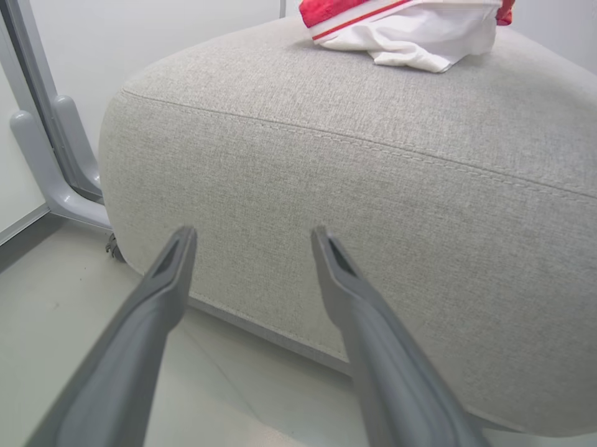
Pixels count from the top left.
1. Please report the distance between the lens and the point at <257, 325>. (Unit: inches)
13.9in
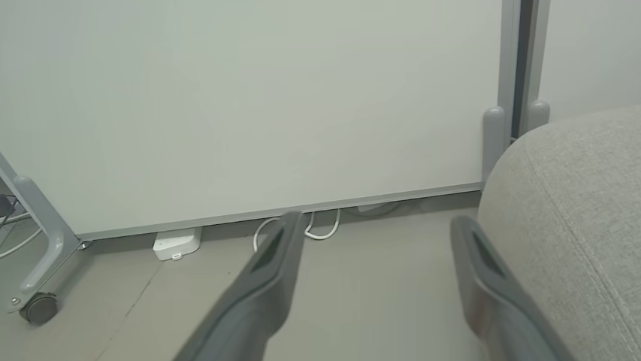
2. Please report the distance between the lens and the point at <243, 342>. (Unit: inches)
2.8in
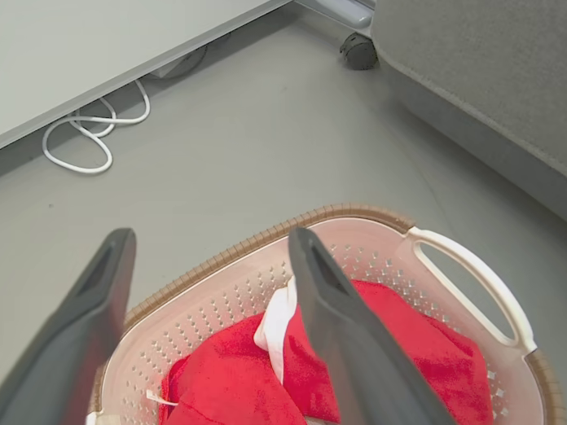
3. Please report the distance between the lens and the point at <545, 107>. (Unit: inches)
15.6in
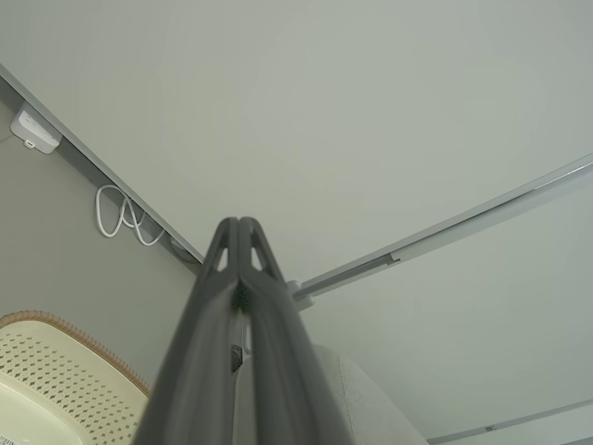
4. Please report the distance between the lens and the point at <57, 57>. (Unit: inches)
21.3in
